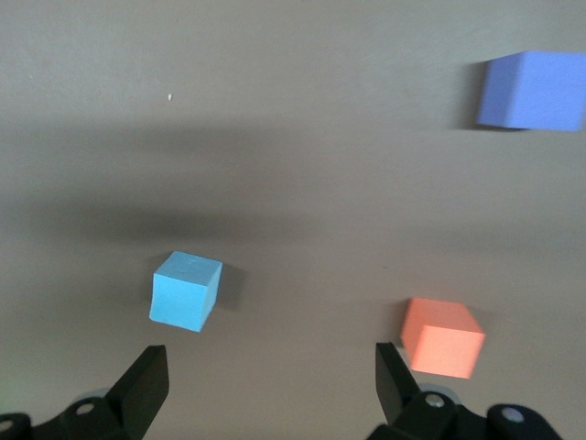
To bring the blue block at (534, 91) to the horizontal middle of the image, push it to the left.
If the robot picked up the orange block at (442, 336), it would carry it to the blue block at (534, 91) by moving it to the right in the frame.
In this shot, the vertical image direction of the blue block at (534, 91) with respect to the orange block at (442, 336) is up.
